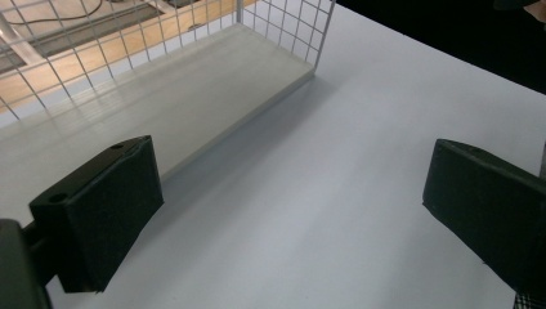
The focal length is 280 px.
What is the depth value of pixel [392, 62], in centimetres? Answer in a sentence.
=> The range from the camera to pixel [392, 62] is 45.1 cm.
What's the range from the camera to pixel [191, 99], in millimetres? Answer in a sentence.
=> In this image, the depth of pixel [191, 99] is roughly 326 mm.
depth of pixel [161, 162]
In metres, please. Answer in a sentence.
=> The distance between the lens and pixel [161, 162] is 0.269 m.
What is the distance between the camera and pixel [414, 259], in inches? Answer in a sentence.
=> The distance from the camera to pixel [414, 259] is 10.1 in.
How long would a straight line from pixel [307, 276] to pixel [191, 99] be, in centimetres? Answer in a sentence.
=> The actual distance between pixel [307, 276] and pixel [191, 99] is close to 22.7 cm.
